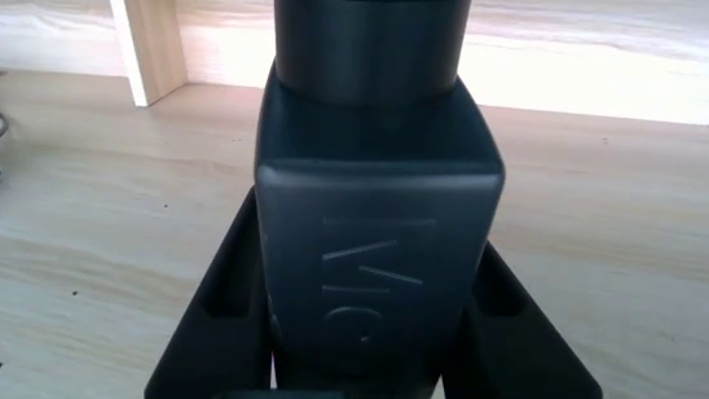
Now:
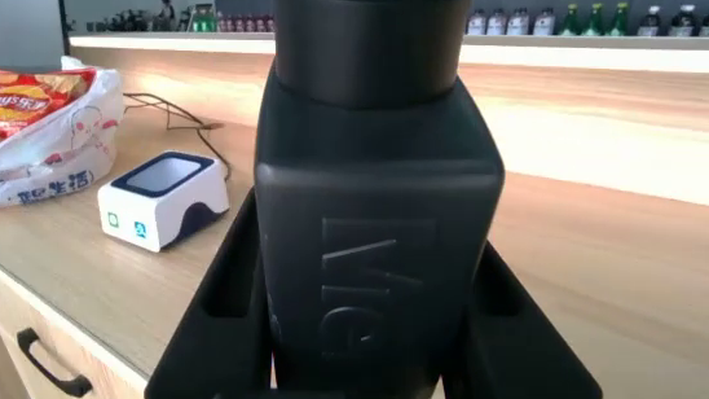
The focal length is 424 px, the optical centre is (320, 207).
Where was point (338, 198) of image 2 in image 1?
on the gripper
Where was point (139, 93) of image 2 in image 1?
out of view
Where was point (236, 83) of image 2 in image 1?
[8, 16]
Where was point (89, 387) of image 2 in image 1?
out of view
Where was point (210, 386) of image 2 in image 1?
on the gripper
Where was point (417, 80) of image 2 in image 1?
on the gripper
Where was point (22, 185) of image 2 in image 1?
out of view
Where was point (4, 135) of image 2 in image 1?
out of view
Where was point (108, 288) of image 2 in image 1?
out of view
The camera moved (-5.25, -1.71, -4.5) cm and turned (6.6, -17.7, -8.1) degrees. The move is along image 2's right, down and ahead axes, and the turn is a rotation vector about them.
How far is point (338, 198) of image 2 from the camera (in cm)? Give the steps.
In image 1: it moves with the camera, so can't triangulate
Estimated depth ≈ 6.2 cm
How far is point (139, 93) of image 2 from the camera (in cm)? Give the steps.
In image 1: out of view, so can't triangulate
Estimated depth ≈ 100.1 cm
